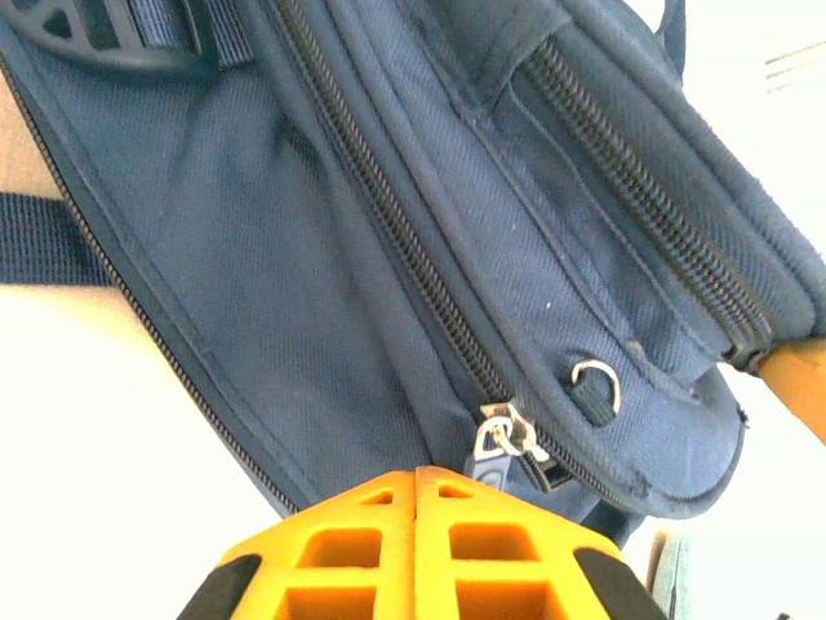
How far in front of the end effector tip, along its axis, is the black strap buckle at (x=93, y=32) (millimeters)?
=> 47mm
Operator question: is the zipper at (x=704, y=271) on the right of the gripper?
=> yes
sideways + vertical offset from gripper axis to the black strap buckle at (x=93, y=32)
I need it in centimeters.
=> 6.6cm to the left and 7.8cm up
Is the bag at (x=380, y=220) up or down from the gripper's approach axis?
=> up
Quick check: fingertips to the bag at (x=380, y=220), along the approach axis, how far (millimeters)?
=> 31mm
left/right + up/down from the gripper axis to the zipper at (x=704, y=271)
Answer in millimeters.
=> 52mm to the right and 38mm up
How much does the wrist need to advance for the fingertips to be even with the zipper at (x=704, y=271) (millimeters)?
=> 14mm
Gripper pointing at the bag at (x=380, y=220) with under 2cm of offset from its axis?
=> no
